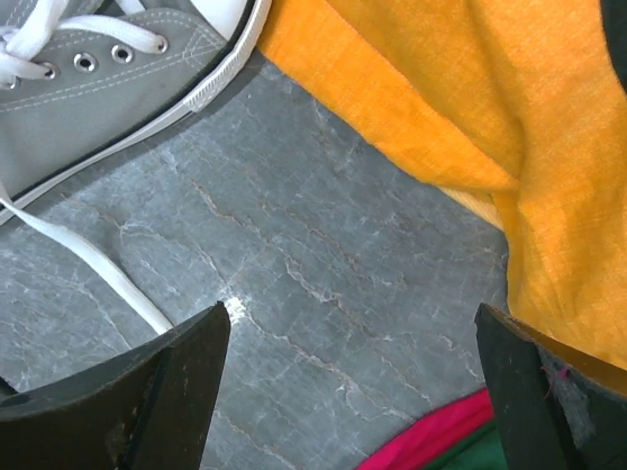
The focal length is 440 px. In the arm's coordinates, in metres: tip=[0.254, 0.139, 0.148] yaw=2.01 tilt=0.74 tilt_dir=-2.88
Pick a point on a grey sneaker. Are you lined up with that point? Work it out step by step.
Grey sneaker: at (106, 64)
Going straight down, the gripper lands at: (319, 259)
Error right in the image ≈ -0.103 m
Error up in the image ≈ 0.103 m
Image right, in the arm's axes = (cos(yaw), sin(yaw)) = (cos(2.01), sin(2.01)) = (-0.425, 0.905)
Image up, in the arm's axes = (-sin(yaw), cos(yaw)) = (-0.905, -0.425)
Move = error right × image right + error up × image up = -0.103 × (-0.425, 0.905) + 0.103 × (-0.905, -0.425) = (-0.049, -0.137) m
New position = tip + move = (0.254, 0.139) + (-0.049, -0.137) = (0.205, 0.002) m
Distance to move = √((-0.049)² + (-0.137)²) = 0.145 m
Lined up (within 0.02 m)? 0.145 ≥ 0.02, so no
